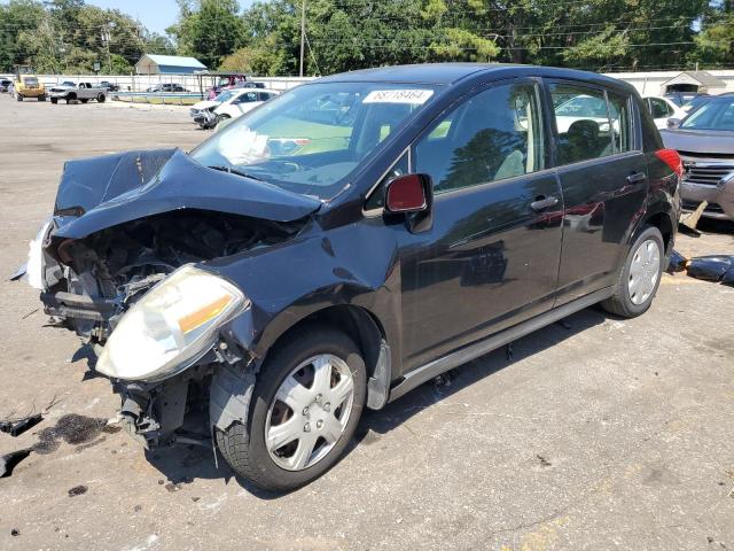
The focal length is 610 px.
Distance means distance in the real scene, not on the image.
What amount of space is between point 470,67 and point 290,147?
1.18 meters

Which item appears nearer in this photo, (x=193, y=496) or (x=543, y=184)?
(x=193, y=496)

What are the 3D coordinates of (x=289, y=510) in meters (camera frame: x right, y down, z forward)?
(-0.34, 1.04, 2.68)

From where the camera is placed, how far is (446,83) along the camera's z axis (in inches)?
130

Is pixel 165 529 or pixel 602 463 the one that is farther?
pixel 602 463

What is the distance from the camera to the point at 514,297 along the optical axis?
3.57 m

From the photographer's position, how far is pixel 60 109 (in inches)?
1545

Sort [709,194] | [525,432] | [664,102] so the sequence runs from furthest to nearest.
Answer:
1. [664,102]
2. [709,194]
3. [525,432]

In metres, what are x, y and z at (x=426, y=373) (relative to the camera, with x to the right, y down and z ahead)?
(0.31, 0.51, 3.17)

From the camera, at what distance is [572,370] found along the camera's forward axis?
4055mm

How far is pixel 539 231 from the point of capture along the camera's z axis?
3.58 meters

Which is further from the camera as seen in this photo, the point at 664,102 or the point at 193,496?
the point at 664,102

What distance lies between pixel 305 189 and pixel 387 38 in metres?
55.3

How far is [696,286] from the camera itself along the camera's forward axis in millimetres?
5855

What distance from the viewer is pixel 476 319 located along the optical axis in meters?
3.37

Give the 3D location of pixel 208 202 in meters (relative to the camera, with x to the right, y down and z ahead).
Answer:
(-0.68, -0.31, 2.59)

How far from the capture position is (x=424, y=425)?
11.0 ft

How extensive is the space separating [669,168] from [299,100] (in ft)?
9.60

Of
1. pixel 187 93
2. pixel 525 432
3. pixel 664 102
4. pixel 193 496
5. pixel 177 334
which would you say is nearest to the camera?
pixel 177 334

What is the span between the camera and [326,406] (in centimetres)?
278

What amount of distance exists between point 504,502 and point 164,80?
75.2m

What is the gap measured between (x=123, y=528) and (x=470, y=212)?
219 cm

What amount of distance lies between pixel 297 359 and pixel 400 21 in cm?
5741
